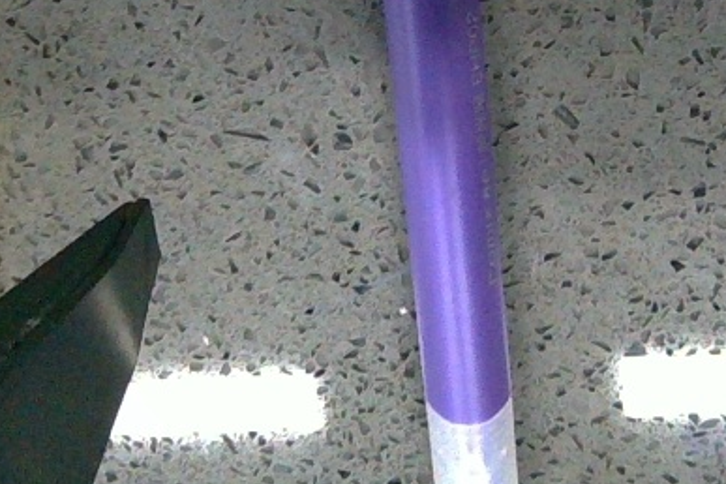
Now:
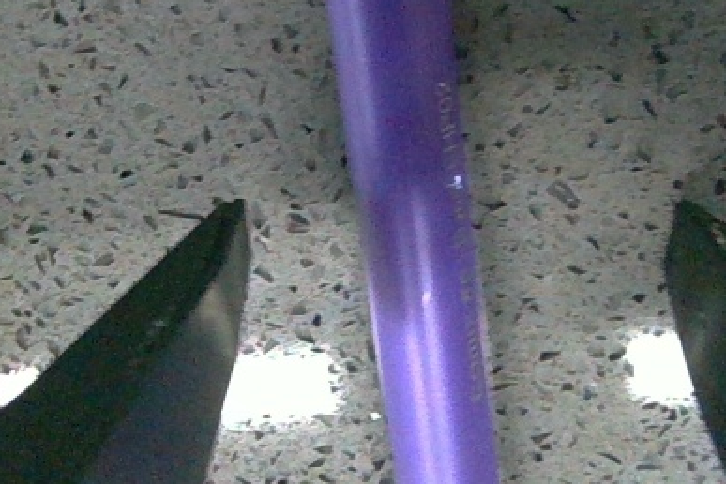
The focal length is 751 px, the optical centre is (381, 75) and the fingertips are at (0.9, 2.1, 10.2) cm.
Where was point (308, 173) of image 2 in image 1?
[353, 98]
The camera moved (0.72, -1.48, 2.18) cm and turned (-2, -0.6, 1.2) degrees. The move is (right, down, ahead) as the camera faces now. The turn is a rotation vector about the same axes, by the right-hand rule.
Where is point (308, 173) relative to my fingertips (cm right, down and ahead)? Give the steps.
Same point in image 1: (353, 98)
Lens distortion: small
With the camera's turn undone = (353, 98) rotated by (2, 0.6, -1.2) degrees = (361, 72)
Shift in y = 72 - 173 = -101 px
Pixels from centre = 72 - 75 = -3 px
Depth = (focal length * move down - pixels from centre * move ahead) / shift = (751 * (-1.48) - (-3) * 2.18) / (-101) = (-1111.48 - (-6.54)) / (-101) = -1104.94 / (-101) = 10.9 cm
Right of the camera = (x - centre x) * depth / focal length = (308 - 381) * 10.9 / 751 = -1.1 cm
Down from the camera = (y - centre y) * depth / focal length = (173 - 75) * 10.9 / 751 = 1.4 cm
From the fingertips = (right, down, depth) - fingertips = (-1.1, 1.4, 10.9) - (0.9, 2.1, 10.2) = (-2.0, -0.7, 0.7) cm
Is that point where the fingertips would close? maybe
